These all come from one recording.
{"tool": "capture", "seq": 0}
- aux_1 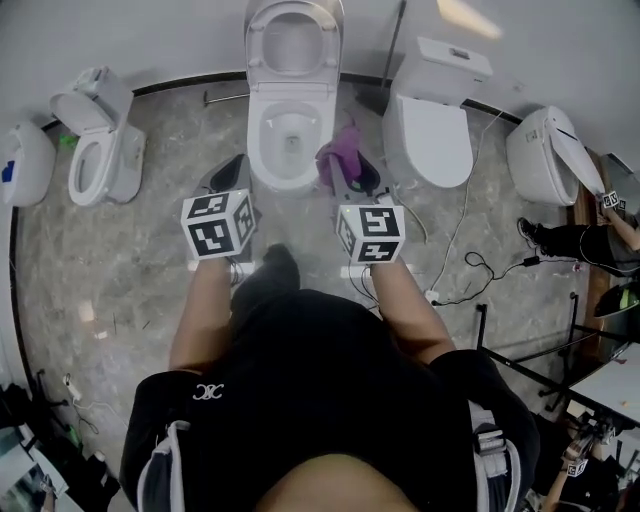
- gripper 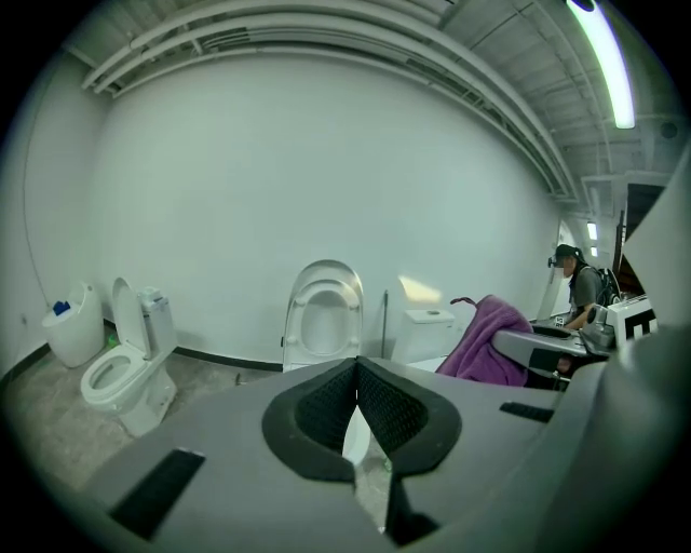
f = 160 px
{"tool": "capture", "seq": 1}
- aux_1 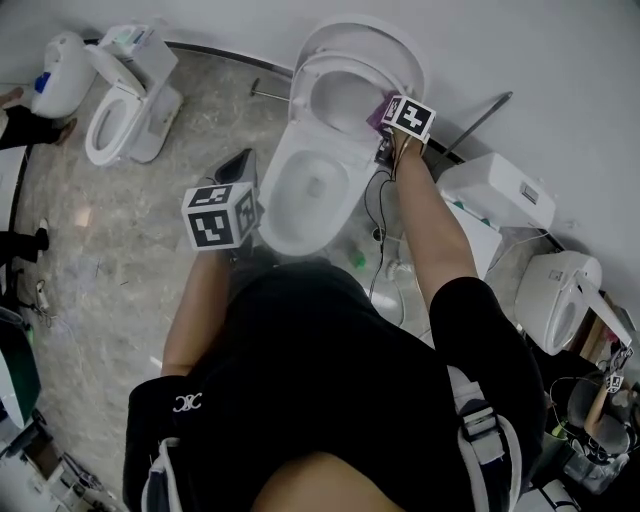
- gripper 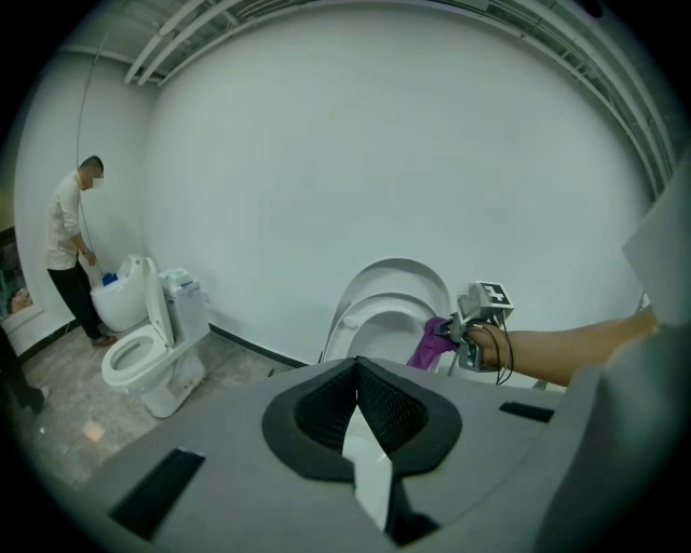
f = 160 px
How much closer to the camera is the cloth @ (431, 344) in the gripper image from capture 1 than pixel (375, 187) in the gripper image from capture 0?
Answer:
67.3 cm
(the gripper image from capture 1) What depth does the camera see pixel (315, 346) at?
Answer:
100.0 cm
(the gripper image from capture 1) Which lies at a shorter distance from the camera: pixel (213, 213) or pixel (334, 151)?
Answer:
Pixel (334, 151)
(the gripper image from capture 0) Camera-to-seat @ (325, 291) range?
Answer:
75.3 cm
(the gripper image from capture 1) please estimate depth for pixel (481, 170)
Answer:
55.6 cm
